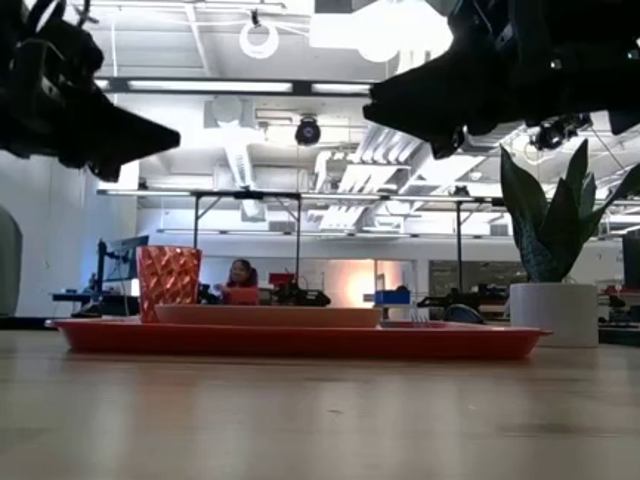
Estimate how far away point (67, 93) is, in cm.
37.2
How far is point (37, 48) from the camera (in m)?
0.315
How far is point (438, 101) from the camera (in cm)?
35.2
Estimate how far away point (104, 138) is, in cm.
38.5
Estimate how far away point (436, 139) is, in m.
0.413
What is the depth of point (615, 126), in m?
0.394
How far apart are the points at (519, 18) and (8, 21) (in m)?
0.397
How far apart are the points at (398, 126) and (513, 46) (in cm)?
11.9
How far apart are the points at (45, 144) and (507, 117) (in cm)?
36.5
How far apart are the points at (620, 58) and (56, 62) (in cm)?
41.5
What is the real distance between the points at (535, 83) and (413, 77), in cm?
9.2
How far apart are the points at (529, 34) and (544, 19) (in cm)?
1.3
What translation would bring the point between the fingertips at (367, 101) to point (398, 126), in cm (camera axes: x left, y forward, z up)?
-2.9, 1.8, -1.5
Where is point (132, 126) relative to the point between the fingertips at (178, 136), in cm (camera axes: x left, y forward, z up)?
3.4, -1.4, 0.5
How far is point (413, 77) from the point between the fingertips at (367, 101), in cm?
4.0
